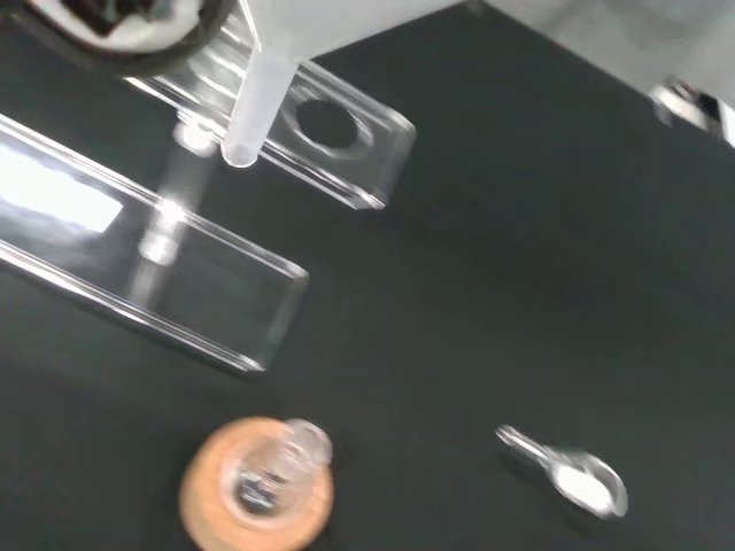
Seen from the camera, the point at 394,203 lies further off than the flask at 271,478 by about 241 millimetres.
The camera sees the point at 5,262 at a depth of 438 millimetres.
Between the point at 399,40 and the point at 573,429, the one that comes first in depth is the point at 573,429.
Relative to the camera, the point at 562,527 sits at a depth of 506 millimetres.
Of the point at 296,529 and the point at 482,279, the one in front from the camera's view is the point at 296,529.
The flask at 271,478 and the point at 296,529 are 36 millimetres apart.
